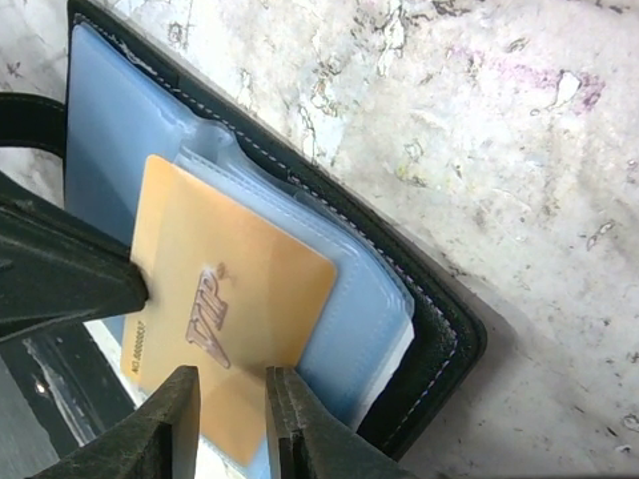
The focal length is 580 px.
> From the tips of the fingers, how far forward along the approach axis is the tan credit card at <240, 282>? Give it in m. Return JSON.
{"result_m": 0.013}
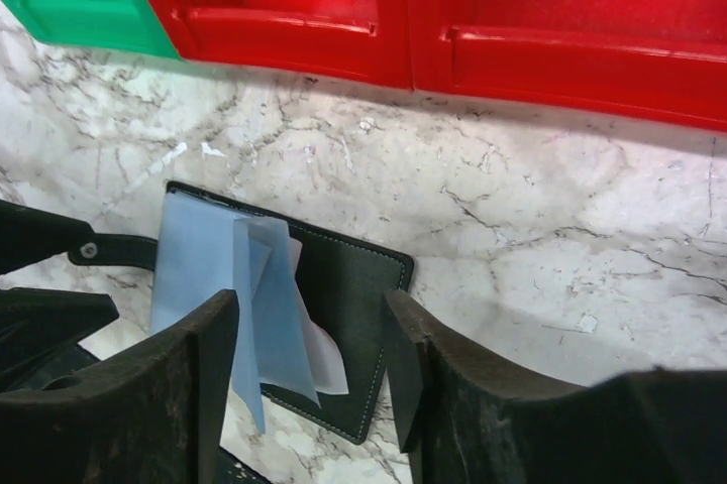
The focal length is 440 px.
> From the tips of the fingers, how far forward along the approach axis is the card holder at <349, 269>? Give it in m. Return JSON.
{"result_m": 0.050}
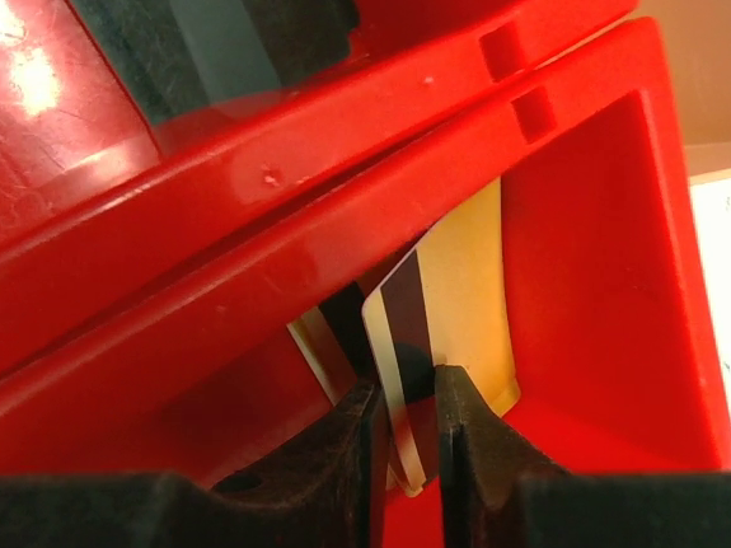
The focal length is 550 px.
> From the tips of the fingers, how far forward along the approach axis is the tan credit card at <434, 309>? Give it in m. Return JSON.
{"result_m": 0.015}
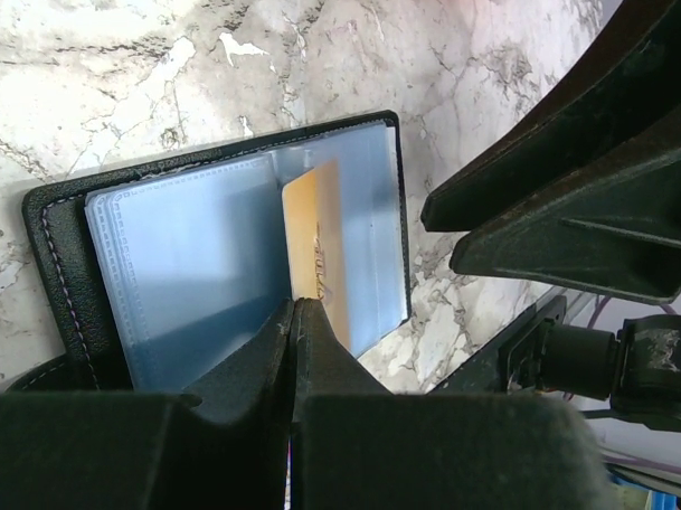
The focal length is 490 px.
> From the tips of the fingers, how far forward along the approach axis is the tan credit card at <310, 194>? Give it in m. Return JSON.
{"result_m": 0.036}
